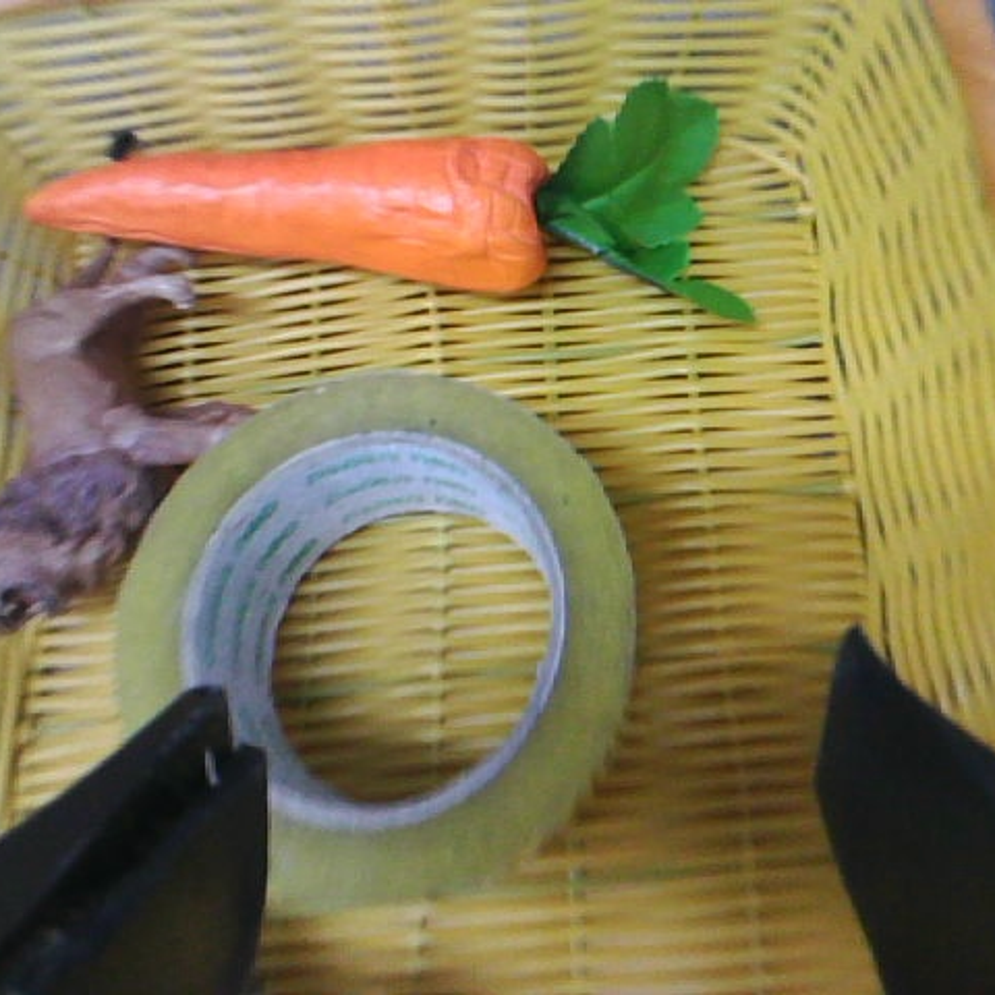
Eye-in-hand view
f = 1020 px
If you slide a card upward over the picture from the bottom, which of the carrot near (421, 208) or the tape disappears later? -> The carrot
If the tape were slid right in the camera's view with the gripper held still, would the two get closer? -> Yes
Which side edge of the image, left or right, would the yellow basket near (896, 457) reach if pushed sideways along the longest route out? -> Left
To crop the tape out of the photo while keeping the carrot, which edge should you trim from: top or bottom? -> Bottom
